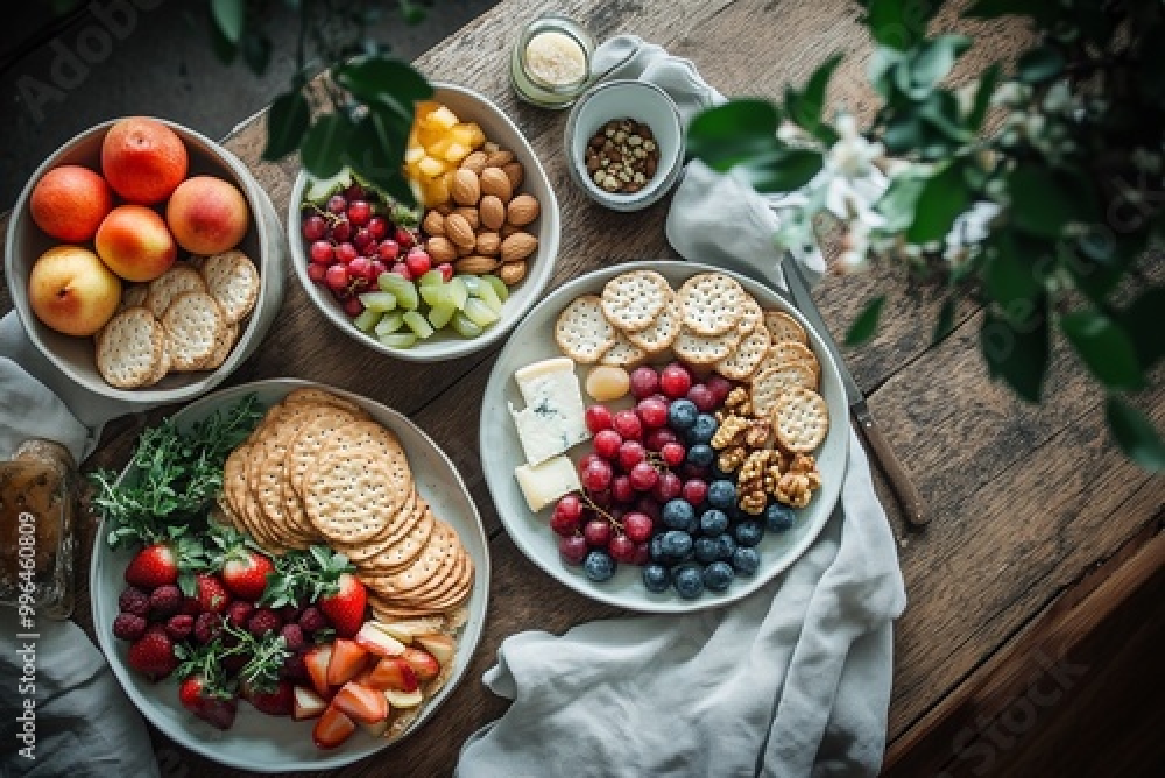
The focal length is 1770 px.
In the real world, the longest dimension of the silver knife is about 21cm.
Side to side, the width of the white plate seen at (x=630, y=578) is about 25cm.
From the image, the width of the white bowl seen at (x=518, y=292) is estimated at 18cm.
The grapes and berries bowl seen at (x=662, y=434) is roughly 25cm across.
